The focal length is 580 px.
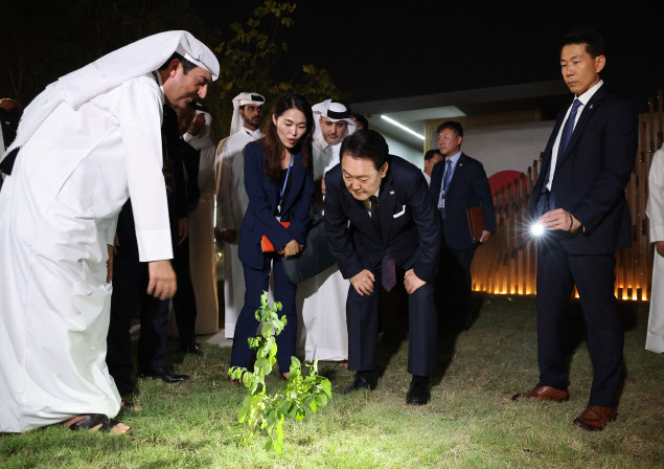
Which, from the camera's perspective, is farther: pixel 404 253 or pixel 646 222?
pixel 646 222

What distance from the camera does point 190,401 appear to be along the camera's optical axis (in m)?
3.50

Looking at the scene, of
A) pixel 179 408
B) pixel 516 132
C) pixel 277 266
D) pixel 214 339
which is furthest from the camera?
pixel 516 132

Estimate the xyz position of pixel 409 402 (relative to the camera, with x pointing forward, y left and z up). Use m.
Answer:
(3.64, -0.48, -1.05)

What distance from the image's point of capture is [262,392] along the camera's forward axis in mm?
2715

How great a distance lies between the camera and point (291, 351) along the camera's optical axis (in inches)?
161

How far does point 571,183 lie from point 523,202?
6638 millimetres

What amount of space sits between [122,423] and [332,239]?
1658 millimetres

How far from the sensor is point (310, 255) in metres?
4.08

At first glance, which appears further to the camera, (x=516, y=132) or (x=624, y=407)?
(x=516, y=132)

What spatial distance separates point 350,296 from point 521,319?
12.4 feet

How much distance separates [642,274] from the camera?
8543 mm

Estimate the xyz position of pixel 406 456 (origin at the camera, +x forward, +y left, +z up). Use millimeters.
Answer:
(2716, -346, -1034)

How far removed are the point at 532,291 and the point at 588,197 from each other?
273 inches

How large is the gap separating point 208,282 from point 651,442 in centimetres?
408

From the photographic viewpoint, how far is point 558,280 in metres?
3.52

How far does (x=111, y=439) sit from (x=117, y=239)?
1.29m

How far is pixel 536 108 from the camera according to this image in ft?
38.3

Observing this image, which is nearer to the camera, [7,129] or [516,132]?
[7,129]

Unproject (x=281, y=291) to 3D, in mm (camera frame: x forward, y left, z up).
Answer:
(4100, 352, -400)

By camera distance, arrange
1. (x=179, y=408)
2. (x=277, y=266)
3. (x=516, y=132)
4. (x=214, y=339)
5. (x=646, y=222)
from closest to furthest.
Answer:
(x=179, y=408) → (x=277, y=266) → (x=214, y=339) → (x=646, y=222) → (x=516, y=132)

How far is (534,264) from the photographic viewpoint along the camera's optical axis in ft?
32.1

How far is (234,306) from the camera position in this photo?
18.2ft
